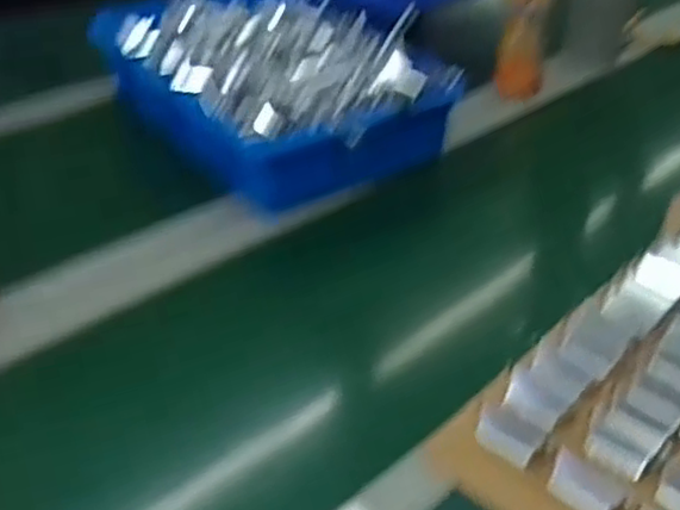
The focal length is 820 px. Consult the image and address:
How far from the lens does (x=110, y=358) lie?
0.876m

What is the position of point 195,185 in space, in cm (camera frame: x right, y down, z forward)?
(-19.4, -9.5, 115.2)

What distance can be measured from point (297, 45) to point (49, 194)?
357mm

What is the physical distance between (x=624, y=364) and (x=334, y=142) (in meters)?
0.378

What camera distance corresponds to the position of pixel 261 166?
861 millimetres

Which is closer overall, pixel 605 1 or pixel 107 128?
pixel 107 128

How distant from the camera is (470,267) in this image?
1411 millimetres

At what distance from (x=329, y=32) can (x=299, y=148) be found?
0.216 m

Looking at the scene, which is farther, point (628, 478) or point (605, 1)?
point (605, 1)

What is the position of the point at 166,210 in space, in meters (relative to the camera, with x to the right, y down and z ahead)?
(-0.230, -0.060, 1.137)

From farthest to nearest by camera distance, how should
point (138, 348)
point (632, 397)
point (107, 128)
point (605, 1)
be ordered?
1. point (605, 1)
2. point (107, 128)
3. point (138, 348)
4. point (632, 397)

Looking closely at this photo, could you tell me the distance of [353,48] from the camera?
3.269 ft

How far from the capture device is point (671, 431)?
59.3 centimetres

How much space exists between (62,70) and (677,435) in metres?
1.523

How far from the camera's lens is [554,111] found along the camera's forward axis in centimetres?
131.3

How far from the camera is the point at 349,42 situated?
1010 millimetres

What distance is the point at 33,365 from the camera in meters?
0.824

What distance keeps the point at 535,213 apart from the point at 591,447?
835 mm

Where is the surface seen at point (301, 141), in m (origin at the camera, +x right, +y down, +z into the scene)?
(-0.038, -0.118, 0.858)

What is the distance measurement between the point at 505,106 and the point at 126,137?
1.813 feet

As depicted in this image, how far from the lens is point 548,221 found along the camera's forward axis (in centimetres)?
140.3

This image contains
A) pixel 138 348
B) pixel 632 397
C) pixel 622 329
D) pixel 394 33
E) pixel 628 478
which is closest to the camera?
pixel 628 478

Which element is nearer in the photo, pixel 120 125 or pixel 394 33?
pixel 394 33
